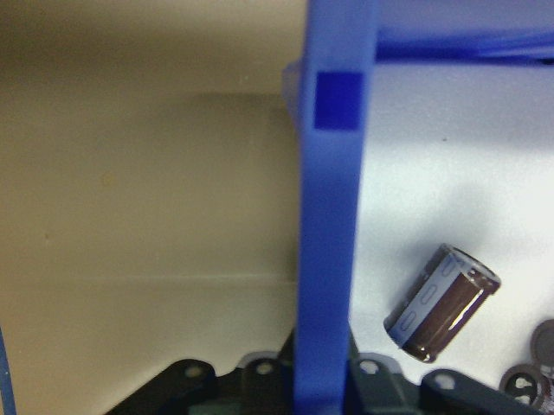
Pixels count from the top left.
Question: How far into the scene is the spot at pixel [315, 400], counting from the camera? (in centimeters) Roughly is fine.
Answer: About 10 cm.

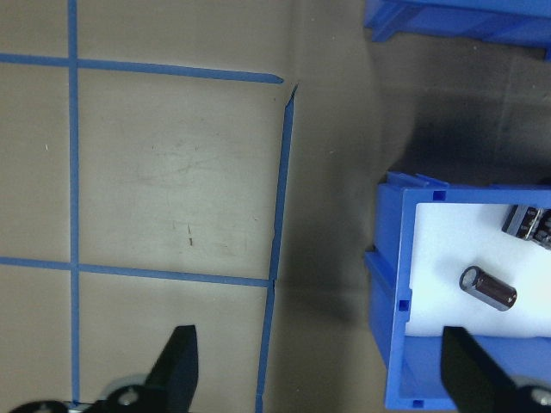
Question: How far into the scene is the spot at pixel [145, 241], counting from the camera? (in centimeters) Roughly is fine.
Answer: About 47 cm.

